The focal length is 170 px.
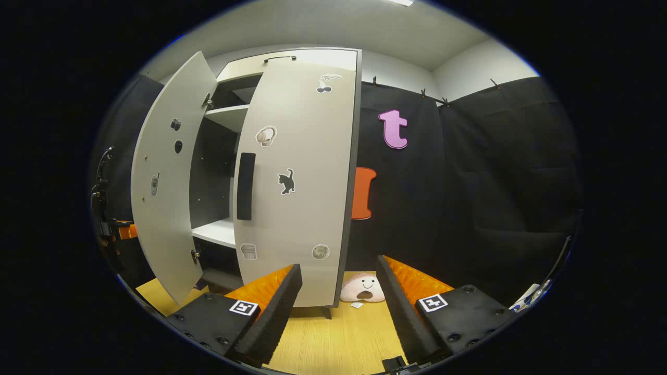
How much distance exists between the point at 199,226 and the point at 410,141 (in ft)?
3.941

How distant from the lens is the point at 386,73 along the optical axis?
39.96 inches

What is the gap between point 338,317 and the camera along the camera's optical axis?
0.477 meters

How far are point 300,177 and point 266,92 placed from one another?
11.97 inches

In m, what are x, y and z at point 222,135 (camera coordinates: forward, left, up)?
(0.550, 0.476, 0.272)

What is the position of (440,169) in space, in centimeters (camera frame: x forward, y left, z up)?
(92.0, -69.7, 16.8)

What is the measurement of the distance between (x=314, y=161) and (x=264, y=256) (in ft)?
1.013

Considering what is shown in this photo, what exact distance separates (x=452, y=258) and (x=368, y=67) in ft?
5.694

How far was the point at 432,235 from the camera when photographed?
910mm

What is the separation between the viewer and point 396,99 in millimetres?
948

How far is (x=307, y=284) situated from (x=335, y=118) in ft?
1.707

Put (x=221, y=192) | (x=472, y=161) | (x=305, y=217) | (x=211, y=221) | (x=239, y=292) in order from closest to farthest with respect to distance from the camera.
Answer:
(x=239, y=292) < (x=305, y=217) < (x=211, y=221) < (x=221, y=192) < (x=472, y=161)

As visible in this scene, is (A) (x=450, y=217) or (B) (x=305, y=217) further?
(A) (x=450, y=217)

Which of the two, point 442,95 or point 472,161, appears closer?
point 472,161

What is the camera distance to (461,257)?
69.1 centimetres

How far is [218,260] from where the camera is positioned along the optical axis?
0.533 meters

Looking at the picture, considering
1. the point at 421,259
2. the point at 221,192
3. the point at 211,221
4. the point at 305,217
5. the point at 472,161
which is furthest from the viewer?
the point at 421,259

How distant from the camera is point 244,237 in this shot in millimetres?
367

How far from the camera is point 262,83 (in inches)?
14.12

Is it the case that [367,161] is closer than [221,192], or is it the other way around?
[221,192]

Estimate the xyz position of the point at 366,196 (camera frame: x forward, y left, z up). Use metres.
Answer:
(0.923, -0.179, -0.029)

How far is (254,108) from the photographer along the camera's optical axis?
359 millimetres

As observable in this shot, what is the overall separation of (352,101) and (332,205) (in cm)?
32.7
